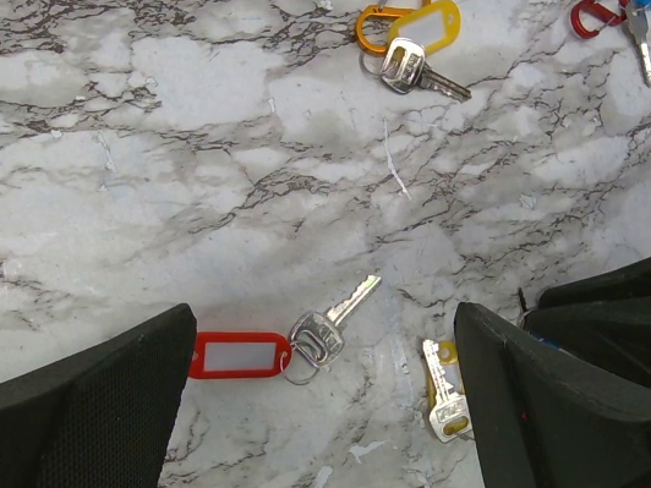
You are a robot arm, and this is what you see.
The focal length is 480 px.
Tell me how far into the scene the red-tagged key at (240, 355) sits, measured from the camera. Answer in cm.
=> 20.9 centimetres or so.
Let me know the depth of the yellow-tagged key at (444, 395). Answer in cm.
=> Close to 23.6 centimetres.
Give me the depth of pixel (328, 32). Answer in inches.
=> 9.3 inches, roughly.
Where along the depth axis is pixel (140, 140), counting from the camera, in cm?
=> Depth: 20.7 centimetres.
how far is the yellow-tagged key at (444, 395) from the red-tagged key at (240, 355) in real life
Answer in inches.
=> I get 4.1 inches.
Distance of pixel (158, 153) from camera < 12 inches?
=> Yes.
